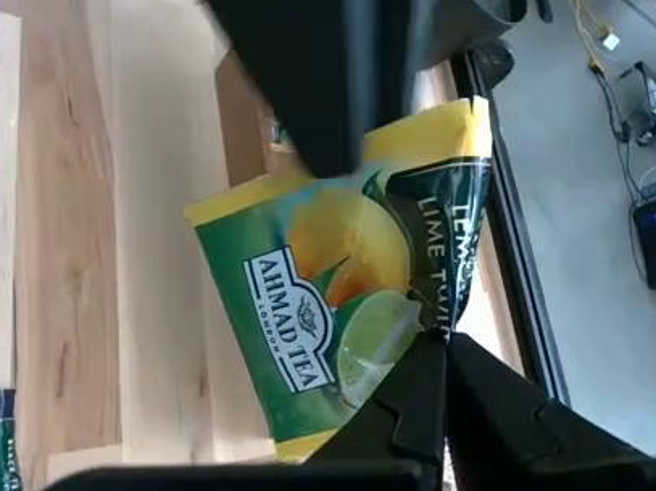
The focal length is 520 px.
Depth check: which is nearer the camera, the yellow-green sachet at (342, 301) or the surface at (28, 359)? The yellow-green sachet at (342, 301).
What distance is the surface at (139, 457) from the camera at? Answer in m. 0.262 metres.
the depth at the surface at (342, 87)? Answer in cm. 9.1 centimetres.
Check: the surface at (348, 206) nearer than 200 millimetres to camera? Yes.
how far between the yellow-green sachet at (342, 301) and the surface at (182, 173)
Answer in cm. 24.1 centimetres.
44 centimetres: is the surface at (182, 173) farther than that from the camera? No.
